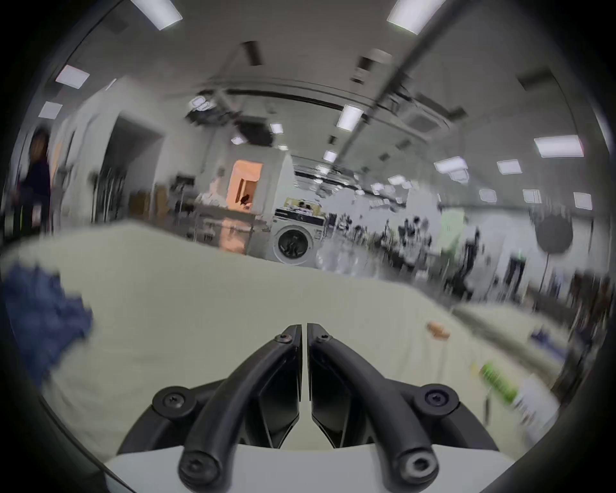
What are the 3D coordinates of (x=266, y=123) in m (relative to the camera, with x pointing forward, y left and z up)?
(4.954, 1.347, 4.029)

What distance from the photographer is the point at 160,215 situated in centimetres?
421.3

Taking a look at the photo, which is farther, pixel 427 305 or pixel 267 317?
pixel 427 305

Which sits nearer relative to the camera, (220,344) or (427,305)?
(220,344)

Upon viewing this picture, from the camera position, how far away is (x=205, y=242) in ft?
9.996

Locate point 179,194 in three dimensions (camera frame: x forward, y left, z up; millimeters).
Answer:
(4954, 4303, 1773)

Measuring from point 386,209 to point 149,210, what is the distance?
9170mm

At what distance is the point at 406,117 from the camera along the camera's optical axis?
2.670 meters

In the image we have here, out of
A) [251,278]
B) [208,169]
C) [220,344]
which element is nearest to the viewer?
[220,344]

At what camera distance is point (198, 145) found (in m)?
5.247

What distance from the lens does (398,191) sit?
7.722 meters

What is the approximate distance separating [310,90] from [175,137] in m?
4.292

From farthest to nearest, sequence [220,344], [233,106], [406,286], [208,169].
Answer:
[208,169] → [233,106] → [406,286] → [220,344]

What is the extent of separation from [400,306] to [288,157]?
739.3 centimetres

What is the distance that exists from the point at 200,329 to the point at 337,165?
8.559 metres

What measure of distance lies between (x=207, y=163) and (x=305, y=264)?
6069 millimetres

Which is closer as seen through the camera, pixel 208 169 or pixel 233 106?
pixel 233 106

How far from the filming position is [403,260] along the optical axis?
14.506 feet

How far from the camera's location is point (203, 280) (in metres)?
0.563

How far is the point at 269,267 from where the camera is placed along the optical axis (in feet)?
2.876

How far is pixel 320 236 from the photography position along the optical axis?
6.931 ft

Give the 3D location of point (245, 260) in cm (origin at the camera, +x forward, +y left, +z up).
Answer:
(88.9, 31.9, -6.8)

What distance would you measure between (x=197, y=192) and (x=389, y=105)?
674.6 centimetres
